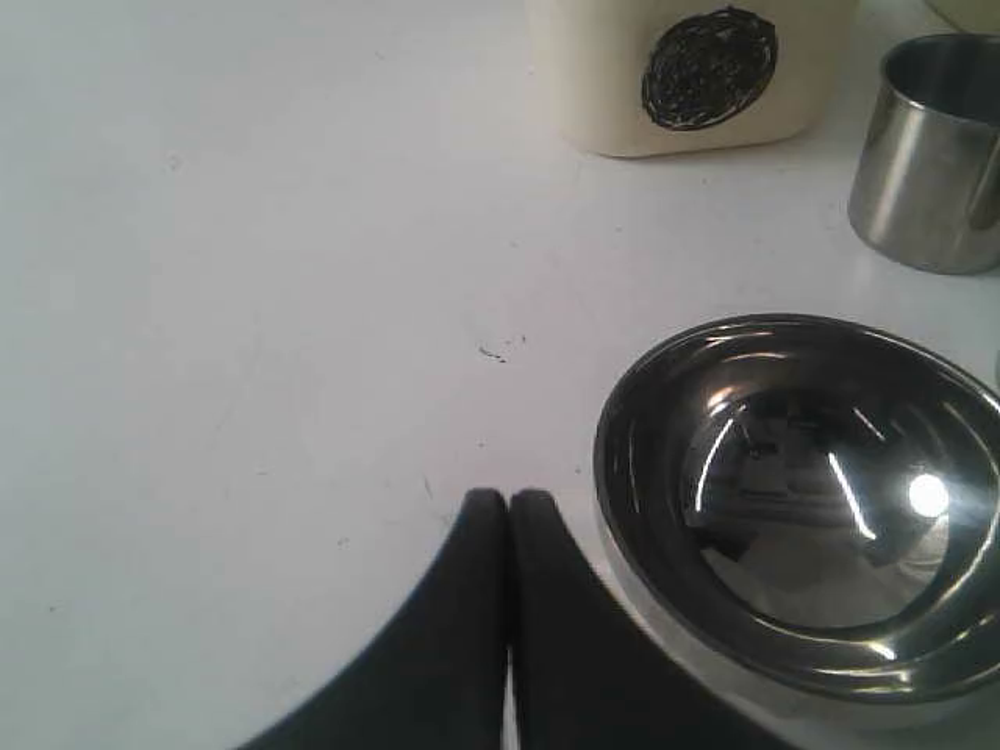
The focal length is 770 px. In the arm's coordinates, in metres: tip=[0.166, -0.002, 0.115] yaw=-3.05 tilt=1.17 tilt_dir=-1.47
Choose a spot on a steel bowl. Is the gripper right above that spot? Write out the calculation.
Steel bowl: pixel (803, 502)
Where the gripper would land: below the picture
Gap right in the picture: about 0.092 m
Gap up in the picture: about 0.077 m
Picture right, in the arm's axes = (cos(yaw), sin(yaw)) = (cos(-3.05), sin(-3.05)) = (-0.996, -0.091)
Picture up, in the arm's axes = (-sin(yaw), cos(yaw)) = (0.091, -0.996)
Move = gap right * picture right + gap up * picture up = 0.092 * (-0.996, -0.091) + 0.077 * (0.091, -0.996) = (-0.085, -0.085) m
New position = tip + move = (0.166, -0.002) + (-0.085, -0.085) = (0.081, -0.087) m
Distance to move = sqrt((-0.085)^2 + (-0.085)^2) = 0.120 m
Lined up (within 0.02 m)? 0.120 >= 0.02, so no
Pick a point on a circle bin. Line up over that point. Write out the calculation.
Circle bin: pixel (696, 71)
Where the gripper would land: below the picture
Gap right in the picture: about 0.093 m
Gap up in the picture: about 0.302 m
Picture right, in the arm's axes = (cos(yaw), sin(yaw)) = (cos(-3.05), sin(-3.05)) = (-0.996, -0.091)
Picture up, in the arm's axes = (-sin(yaw), cos(yaw)) = (0.091, -0.996)
Move = gap right * picture right + gap up * picture up = 0.093 * (-0.996, -0.091) + 0.302 * (0.091, -0.996) = (-0.065, -0.309) m
New position = tip + move = (0.166, -0.002) + (-0.065, -0.309) = (0.101, -0.311) m
Distance to move = sqrt((-0.065)^2 + (-0.309)^2) = 0.316 m
Lined up before the move (within 0.02 m)? 0.316 >= 0.02, so no
